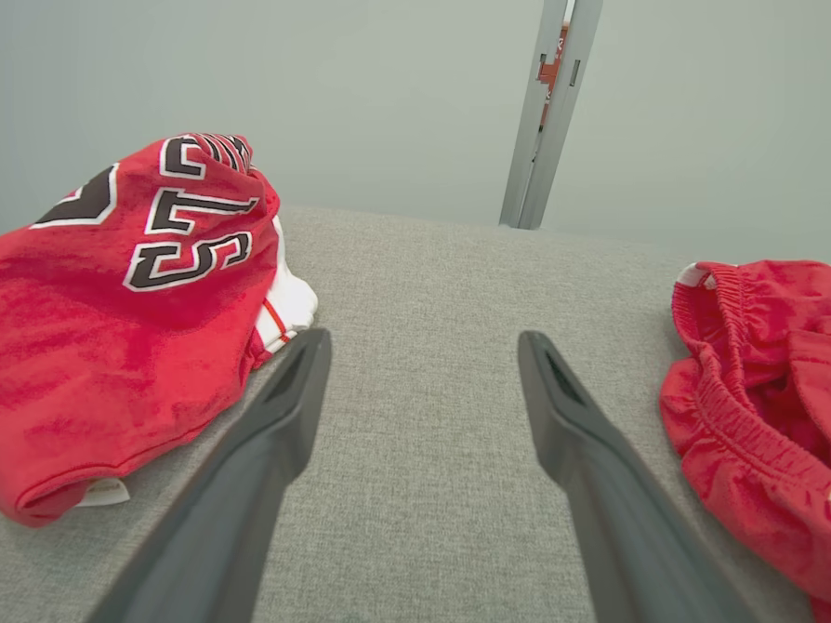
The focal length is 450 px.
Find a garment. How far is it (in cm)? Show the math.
Position in the image: (118, 310)
Endpoints: (49, 210), (184, 442)
Size in pixels = √((184 - 49)² + (442 - 210)²) = 268 px
Actual size ≈ 11.6 cm
Depth = focal length × actual size / size in pixels = 450 × 11.6 / 268 = 19.5 cm
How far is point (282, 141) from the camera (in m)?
0.700
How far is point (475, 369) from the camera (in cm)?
25.8
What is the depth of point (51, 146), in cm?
70.4
